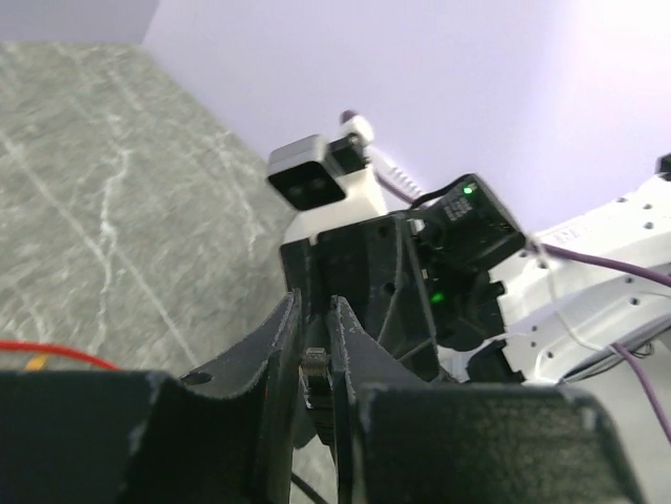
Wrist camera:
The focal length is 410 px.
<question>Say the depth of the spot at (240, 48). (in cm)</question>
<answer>69.6 centimetres.</answer>
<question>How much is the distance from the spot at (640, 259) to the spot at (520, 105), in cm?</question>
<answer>38.2 centimetres.</answer>
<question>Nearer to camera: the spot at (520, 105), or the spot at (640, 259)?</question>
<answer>The spot at (640, 259).</answer>
